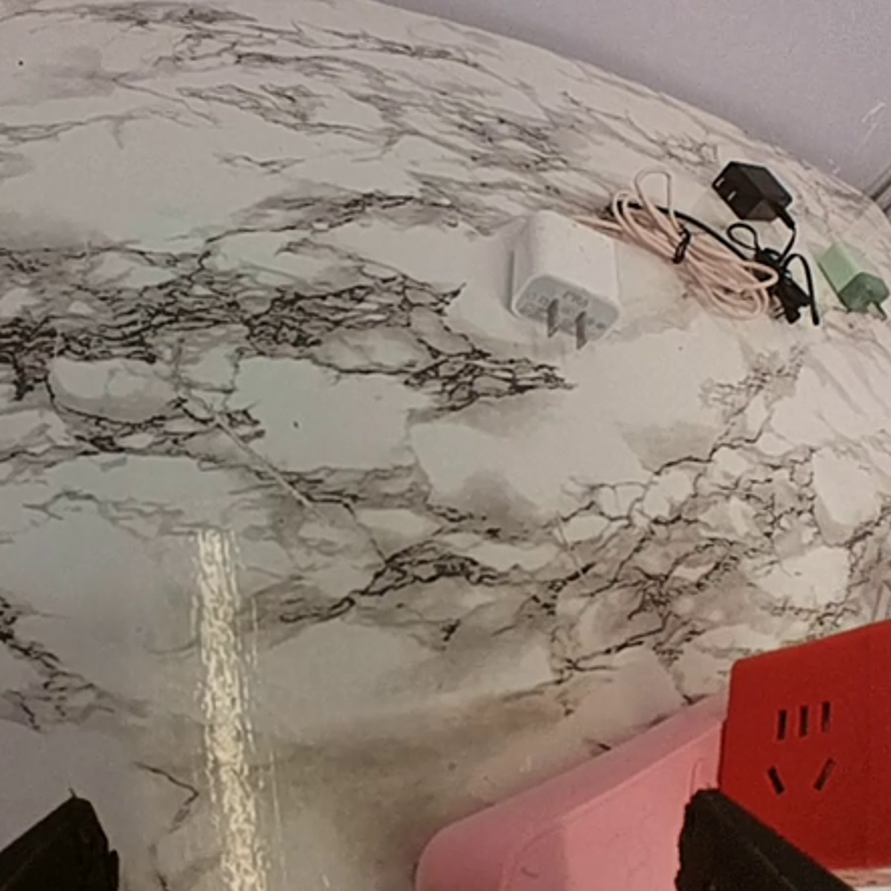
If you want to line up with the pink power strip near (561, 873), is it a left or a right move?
right

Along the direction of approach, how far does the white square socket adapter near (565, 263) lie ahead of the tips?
19.7 cm

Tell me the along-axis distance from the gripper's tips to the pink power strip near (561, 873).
1.4 cm

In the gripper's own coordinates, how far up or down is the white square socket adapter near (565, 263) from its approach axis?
6.3 cm up

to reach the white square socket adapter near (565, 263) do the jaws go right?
yes

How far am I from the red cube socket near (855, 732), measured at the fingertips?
10.8 cm

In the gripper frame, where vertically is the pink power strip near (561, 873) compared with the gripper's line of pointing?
3.3 cm down

